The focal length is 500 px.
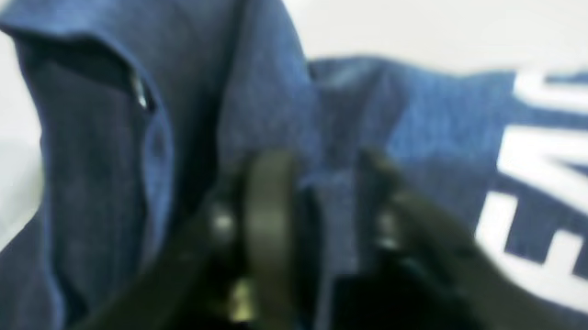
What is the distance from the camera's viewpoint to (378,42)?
189mm

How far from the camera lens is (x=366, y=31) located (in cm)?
19.1

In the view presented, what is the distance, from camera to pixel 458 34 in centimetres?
17.8

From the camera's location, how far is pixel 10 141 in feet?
0.838

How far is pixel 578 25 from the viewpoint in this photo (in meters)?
0.163
